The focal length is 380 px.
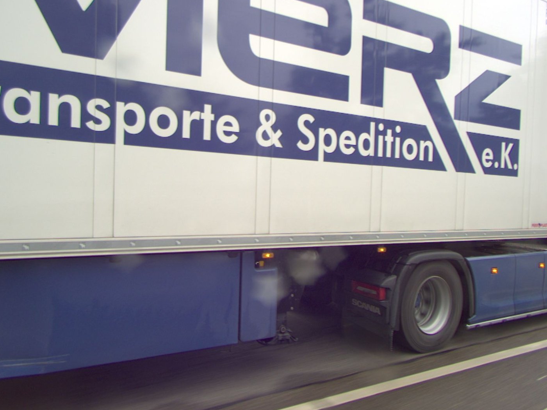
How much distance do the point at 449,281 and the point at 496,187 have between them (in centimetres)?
122

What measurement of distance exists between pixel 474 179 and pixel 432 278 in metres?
1.17

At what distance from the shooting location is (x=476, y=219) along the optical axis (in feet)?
14.6

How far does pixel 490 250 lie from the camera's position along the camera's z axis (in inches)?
183

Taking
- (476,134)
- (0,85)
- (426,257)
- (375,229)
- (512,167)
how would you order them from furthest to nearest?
(512,167) > (476,134) > (426,257) > (375,229) > (0,85)

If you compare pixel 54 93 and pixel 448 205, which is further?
pixel 448 205

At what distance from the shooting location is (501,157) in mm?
4629

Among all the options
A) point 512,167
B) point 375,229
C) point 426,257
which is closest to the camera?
point 375,229

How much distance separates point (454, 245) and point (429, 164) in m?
0.98

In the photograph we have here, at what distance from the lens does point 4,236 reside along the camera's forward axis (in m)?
2.06

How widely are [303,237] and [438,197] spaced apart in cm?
170

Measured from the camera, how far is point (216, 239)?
2.85 metres

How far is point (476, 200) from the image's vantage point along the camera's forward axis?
14.5ft

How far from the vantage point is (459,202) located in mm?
4312

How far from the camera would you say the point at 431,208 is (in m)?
4.04

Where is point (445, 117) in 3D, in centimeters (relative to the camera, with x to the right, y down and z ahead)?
(175, -86, 414)

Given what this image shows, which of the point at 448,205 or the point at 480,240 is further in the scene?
the point at 480,240

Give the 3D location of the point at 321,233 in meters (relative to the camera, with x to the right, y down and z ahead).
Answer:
(0.40, 0.24, 3.35)

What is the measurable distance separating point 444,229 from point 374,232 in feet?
3.16

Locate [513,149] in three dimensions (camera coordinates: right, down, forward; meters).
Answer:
(2.77, -0.62, 4.75)

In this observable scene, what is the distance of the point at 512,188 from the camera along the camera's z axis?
479 centimetres

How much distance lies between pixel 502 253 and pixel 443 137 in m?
1.73

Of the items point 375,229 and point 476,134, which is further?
point 476,134
